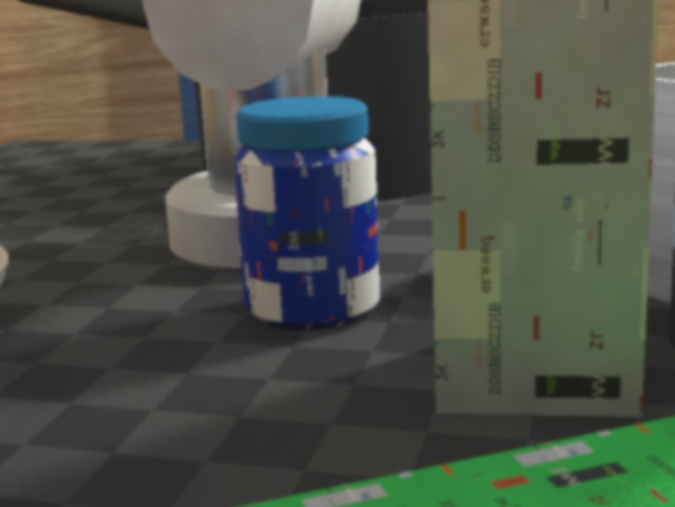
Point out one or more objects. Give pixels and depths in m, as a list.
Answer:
- jar (307,212): 0.441 m

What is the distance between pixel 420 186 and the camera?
0.686 meters

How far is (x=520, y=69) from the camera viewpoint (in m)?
0.339

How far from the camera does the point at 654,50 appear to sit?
333 millimetres

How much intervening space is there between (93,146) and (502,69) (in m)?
0.622

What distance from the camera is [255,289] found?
1.516 feet

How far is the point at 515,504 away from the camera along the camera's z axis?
29.8 centimetres

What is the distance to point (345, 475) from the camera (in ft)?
1.112

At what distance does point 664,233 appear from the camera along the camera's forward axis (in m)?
0.472

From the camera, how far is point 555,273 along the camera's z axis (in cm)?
35.7

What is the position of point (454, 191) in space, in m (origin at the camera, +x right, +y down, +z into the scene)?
(0.039, -0.020, 0.353)

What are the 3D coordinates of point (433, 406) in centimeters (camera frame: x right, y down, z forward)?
(3.5, 5.5, 38.5)

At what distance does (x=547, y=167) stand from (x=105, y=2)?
0.532m
